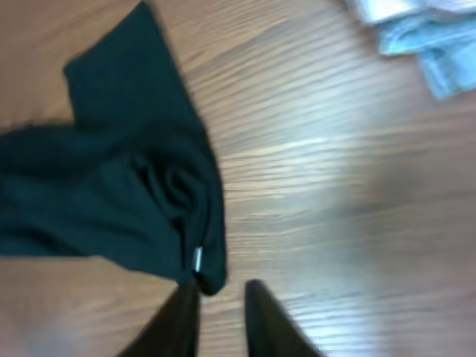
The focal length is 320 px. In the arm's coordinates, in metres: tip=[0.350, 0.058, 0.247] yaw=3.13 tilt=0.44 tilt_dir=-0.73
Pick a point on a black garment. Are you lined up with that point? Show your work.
Black garment: at (98, 187)
Where the gripper would land: (305, 178)
Offset right in the image ≈ -0.257 m
Offset up in the image ≈ -0.025 m
Image right, in the arm's axes = (cos(yaw), sin(yaw)) = (cos(3.13), sin(3.13)) = (-1.000, 0.012)
Image up, in the arm's axes = (-sin(yaw), cos(yaw)) = (-0.012, -1.000)
Move = offset right · image right + offset up · image up = -0.257 · (-1.000, 0.012) + (-0.025) · (-0.012, -1.000) = (0.257, 0.022) m
Goal = tip + move = (0.350, 0.058) + (0.257, 0.022) = (0.607, 0.080) m
Length of the move = √(0.257² + 0.022²) = 0.258 m
Lined up (within 0.02 m)? 0.258 ≥ 0.02, so no
